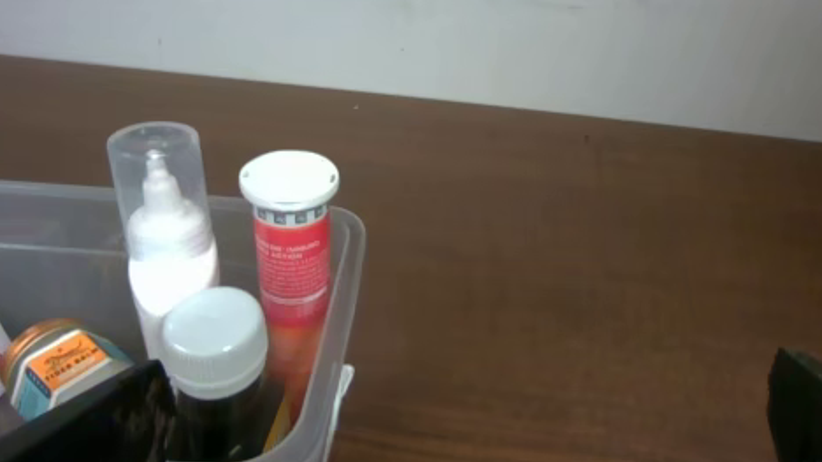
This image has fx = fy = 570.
Operator: I want to know how far the white cap located at x=213, y=332 is from the camera. (in centimetres)
Robot: 17.1 centimeters.
Operator: Exercise: find the lateral displacement from the fingertips to the white cap located at x=213, y=332. (in centimetres)
Robot: Left 7.1 centimeters.
Operator: lateral offset of the container located at x=18, y=243 from the gripper fingers, in centimetres?
Robot: Left 19.8 centimeters.
Operator: Does the white bottle lie left or right of the jaws?
Robot: Left.
